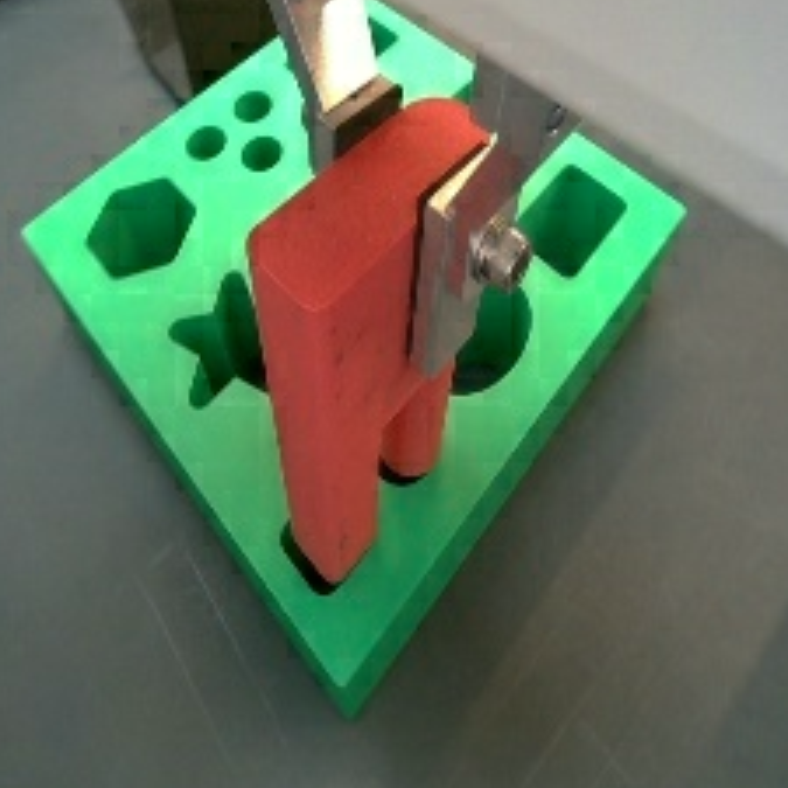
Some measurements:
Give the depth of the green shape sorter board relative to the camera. 30.2 centimetres
